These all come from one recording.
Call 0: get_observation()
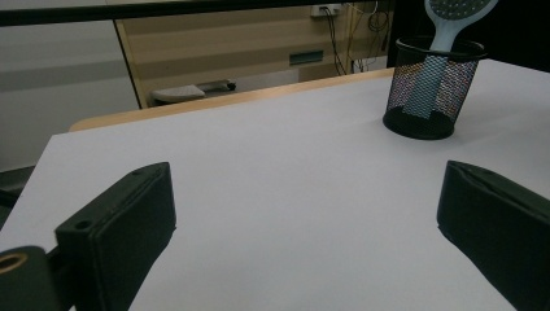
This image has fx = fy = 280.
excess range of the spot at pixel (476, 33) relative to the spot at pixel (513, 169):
84.2 centimetres
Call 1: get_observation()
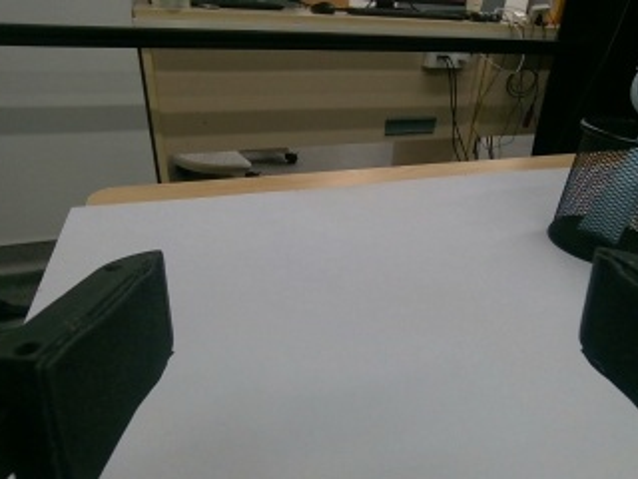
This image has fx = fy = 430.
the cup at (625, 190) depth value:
30.8 centimetres
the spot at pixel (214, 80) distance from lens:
132.3 centimetres
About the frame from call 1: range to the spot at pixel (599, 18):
125.8 centimetres
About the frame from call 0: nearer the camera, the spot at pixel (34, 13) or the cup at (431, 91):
the cup at (431, 91)
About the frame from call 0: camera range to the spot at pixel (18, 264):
5.4 centimetres
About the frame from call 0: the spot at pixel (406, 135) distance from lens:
32.9 centimetres
